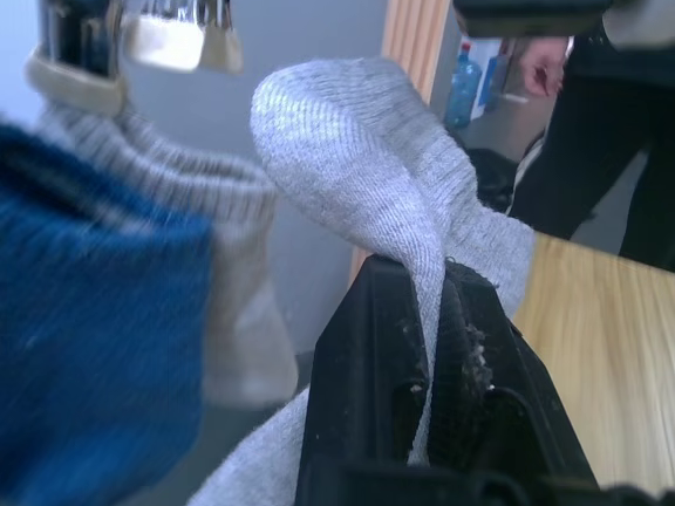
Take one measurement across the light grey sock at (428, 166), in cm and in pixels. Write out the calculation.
True size ≈ 7.8 cm
Edges: (332, 60), (527, 275)
Size in the image = √((527 − 332)² + (275 − 60)²) = 290 px
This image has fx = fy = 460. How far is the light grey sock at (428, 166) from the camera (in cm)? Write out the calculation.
Distance from the camera = focal length × true size ÷ size in the image = 460 × 7.8 ÷ 290 = 12.4 cm
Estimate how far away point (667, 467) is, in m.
0.29
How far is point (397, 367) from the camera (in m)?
0.06
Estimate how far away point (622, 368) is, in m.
0.35
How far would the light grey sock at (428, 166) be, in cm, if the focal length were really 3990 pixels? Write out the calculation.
Distance from the camera = focal length × true size ÷ size in the image = 3990 × 7.8 ÷ 290 = 107.3 cm
